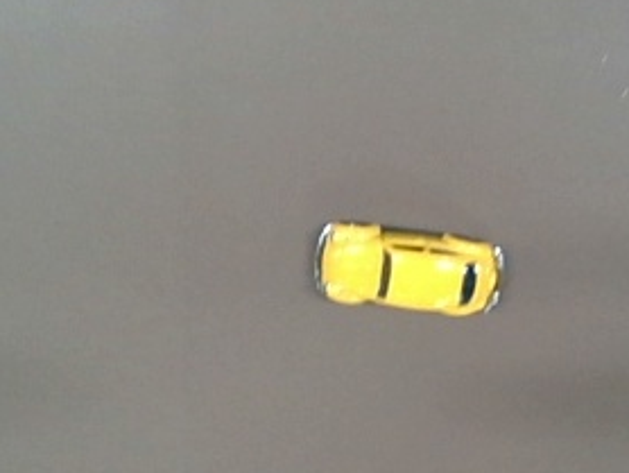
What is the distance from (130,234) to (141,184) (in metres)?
0.03

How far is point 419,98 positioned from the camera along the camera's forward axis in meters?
0.52

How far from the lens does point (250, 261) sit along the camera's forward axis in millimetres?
548

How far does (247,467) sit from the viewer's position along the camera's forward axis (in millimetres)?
576

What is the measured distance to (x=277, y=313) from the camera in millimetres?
554

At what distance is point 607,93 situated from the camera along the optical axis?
0.51m

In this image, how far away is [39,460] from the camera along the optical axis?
58.3cm

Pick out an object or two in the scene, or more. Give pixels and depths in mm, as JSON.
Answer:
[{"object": "car", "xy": [408, 268], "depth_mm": 505}]

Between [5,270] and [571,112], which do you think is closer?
[571,112]

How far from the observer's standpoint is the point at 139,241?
1.802ft

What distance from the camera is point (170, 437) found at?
57.5cm

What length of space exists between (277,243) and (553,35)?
0.672 feet

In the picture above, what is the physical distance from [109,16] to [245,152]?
10.9cm

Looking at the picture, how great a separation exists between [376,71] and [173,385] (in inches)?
9.31

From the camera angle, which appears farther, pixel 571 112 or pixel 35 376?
pixel 35 376

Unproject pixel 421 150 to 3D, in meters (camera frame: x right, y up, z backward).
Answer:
(0.065, 0.051, -0.528)

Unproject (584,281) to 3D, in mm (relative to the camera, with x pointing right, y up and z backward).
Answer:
(169, -28, -538)

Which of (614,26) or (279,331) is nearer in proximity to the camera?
(614,26)
